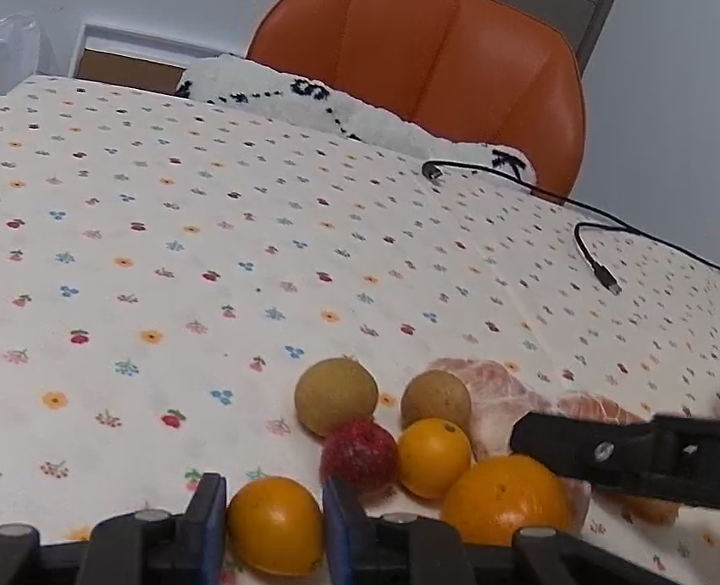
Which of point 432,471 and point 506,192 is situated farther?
point 506,192

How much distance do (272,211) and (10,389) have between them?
18.7 centimetres

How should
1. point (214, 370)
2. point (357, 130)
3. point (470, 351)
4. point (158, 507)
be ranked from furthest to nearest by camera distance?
1. point (357, 130)
2. point (470, 351)
3. point (214, 370)
4. point (158, 507)

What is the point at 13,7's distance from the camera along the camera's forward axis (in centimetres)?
134.3

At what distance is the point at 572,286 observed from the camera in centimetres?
40.5

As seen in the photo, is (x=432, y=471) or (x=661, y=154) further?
(x=661, y=154)

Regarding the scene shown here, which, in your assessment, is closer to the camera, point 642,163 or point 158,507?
point 158,507

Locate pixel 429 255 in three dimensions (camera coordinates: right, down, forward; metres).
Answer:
(0.039, -0.021, 0.354)

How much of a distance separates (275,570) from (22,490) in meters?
0.07

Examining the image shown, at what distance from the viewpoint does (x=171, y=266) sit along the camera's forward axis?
25.4 cm

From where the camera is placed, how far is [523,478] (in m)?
0.17

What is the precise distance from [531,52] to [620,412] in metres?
0.71

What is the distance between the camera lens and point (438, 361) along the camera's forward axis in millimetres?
248

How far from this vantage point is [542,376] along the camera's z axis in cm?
28.9

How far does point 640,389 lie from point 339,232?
185 mm

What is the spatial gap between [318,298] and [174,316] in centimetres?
7.0

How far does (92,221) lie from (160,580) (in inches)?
8.08

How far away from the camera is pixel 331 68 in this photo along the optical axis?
33.23 inches

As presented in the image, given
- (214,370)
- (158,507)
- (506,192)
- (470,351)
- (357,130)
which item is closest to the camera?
(158,507)

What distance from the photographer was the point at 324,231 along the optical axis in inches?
13.09

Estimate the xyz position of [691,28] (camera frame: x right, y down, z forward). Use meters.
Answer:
(0.834, -0.656, 1.310)

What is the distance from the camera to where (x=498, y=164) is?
0.79 meters

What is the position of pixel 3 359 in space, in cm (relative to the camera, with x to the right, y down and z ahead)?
(-11.1, 2.0, 17.5)
